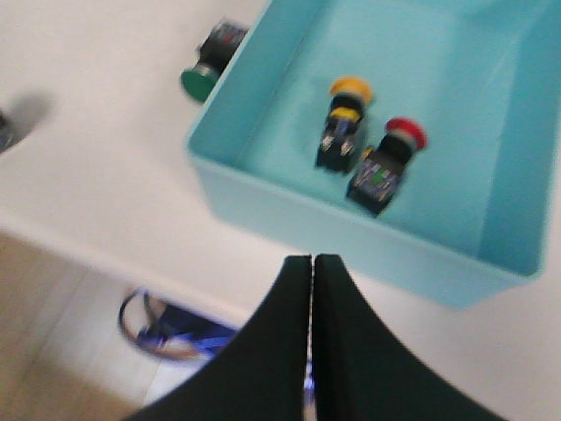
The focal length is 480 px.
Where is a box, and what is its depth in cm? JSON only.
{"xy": [458, 34], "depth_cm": 51.4}
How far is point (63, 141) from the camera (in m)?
0.42
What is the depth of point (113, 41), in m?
0.48
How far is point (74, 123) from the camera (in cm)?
42.6
